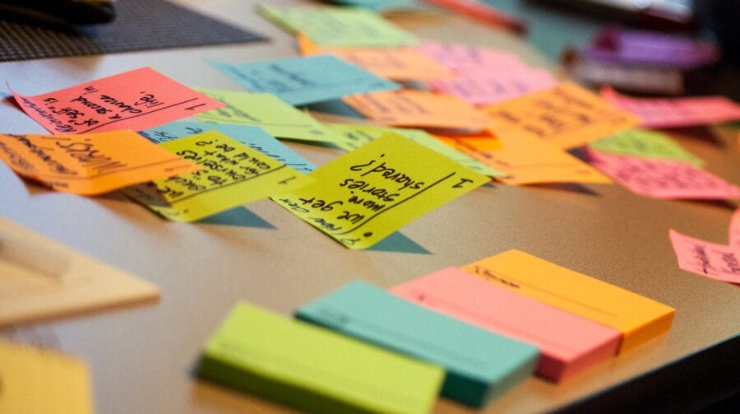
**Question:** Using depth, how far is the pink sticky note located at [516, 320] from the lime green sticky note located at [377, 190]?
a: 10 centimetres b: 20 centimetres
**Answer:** a

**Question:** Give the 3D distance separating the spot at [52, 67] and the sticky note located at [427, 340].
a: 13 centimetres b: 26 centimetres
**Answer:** b

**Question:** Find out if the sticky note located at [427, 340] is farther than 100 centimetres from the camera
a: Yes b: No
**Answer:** b

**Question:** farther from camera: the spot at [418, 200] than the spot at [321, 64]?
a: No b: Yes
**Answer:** a

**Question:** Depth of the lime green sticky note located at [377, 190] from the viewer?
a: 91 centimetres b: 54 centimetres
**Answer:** b

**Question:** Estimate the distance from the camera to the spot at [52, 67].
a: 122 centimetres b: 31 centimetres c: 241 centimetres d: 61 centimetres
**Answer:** d

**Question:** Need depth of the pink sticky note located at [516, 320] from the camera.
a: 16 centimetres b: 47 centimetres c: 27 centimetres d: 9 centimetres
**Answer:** b

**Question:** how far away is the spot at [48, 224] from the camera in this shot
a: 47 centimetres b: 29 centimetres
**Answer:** a

